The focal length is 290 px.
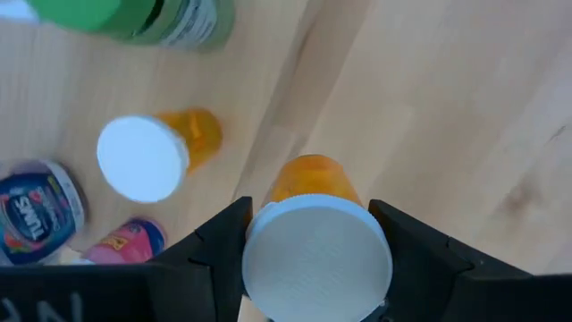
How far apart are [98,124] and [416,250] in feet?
0.748

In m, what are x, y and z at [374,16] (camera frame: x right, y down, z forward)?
(0.090, -0.152, 0.298)

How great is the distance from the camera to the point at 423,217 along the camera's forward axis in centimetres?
35.2

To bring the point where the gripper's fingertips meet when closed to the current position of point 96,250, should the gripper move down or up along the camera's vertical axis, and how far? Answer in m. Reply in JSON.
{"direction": "down", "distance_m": 0.037}

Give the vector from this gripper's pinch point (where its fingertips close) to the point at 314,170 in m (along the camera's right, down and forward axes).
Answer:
(0.000, -0.016, 0.009)

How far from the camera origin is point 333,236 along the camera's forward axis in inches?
3.16

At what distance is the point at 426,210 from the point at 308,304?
1.018ft

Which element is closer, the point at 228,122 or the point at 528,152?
the point at 228,122

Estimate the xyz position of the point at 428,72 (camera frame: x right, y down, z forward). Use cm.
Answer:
(14.9, -9.7, 30.6)

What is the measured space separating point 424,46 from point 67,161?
1.136ft

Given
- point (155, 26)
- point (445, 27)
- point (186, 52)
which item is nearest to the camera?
point (155, 26)

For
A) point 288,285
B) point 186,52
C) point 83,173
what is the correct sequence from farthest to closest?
point 83,173 > point 186,52 > point 288,285

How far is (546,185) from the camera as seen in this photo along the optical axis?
0.322 metres

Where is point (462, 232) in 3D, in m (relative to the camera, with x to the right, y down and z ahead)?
(0.213, 0.085, 0.351)

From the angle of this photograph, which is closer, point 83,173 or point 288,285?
point 288,285

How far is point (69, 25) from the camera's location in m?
0.100

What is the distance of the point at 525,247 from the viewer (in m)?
0.346

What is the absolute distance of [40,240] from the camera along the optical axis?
0.651 ft

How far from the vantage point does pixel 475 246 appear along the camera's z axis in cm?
35.4

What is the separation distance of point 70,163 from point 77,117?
0.129 ft

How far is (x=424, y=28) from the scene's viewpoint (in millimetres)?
295

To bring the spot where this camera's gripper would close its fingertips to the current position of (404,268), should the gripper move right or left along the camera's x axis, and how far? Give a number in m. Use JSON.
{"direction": "right", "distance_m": 0.021}

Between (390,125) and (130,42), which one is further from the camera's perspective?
(390,125)

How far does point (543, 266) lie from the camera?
1.147 feet

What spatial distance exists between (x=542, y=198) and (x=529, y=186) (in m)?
0.021

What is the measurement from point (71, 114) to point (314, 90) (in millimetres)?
227

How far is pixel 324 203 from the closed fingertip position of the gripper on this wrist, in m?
0.031
